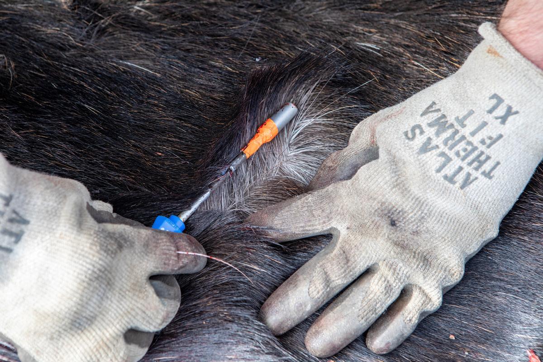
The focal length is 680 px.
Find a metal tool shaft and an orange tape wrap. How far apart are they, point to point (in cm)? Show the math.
Metal tool shaft: pixel (242, 158), depth ≈ 48.6 cm
Orange tape wrap: pixel (261, 137), depth ≈ 48.9 cm
Gap in the image plane ≈ 2.0 cm
Depth gap = 48.9 - 48.6 = 0.3 cm
Straight-line distance = sqrt(gap in the image plane^2 + depth gap^2) = sqrt(2.0^2 + 0.3^2) = 2.0 cm
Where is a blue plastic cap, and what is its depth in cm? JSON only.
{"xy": [169, 223], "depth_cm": 45.1}
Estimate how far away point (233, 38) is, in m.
0.503
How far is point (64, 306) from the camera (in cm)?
38.6
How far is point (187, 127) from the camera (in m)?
0.491
